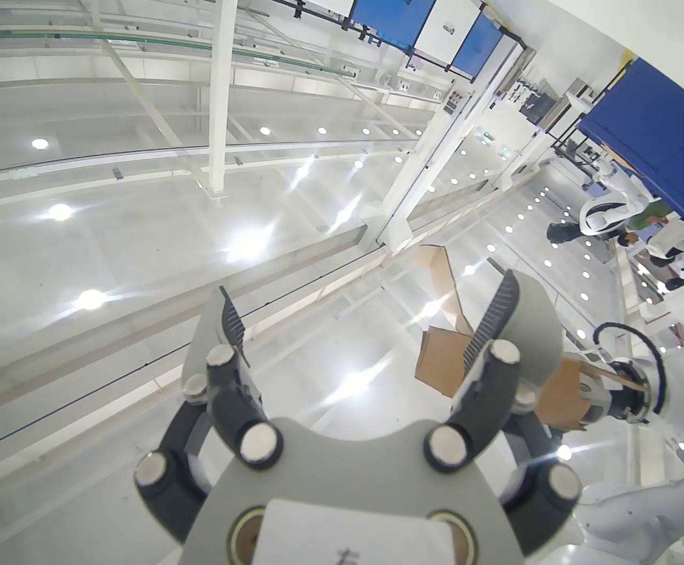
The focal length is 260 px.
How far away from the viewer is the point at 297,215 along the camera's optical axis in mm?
4708

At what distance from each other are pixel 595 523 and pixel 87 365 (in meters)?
7.16

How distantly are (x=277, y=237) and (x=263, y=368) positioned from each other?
2140 millimetres

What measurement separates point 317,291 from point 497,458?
3443mm

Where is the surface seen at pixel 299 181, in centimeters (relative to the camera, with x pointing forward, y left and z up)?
(499.8, 96.7, 172.2)

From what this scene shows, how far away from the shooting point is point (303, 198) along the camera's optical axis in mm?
4894

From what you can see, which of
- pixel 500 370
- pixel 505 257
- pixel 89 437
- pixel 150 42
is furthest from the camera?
pixel 505 257

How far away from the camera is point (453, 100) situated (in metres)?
4.59

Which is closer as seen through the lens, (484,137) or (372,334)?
(372,334)

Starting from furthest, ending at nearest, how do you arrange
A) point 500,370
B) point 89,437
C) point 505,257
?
point 505,257 > point 89,437 > point 500,370

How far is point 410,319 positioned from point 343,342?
4.194ft

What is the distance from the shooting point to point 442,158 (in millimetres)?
4756

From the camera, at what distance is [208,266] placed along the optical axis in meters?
3.81

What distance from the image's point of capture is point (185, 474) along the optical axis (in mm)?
65

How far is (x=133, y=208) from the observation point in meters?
3.61

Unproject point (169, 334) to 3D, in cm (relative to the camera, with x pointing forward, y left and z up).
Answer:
(361.0, 265.8, -96.4)

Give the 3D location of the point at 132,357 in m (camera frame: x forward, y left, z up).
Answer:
(3.320, 3.013, -1.228)

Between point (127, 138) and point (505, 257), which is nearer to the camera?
point (127, 138)

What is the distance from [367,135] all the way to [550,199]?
17.296ft

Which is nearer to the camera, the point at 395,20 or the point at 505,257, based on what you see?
the point at 395,20

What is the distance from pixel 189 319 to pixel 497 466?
4832 mm

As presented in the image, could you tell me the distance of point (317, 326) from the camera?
4219mm

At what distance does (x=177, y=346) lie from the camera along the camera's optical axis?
3531 millimetres
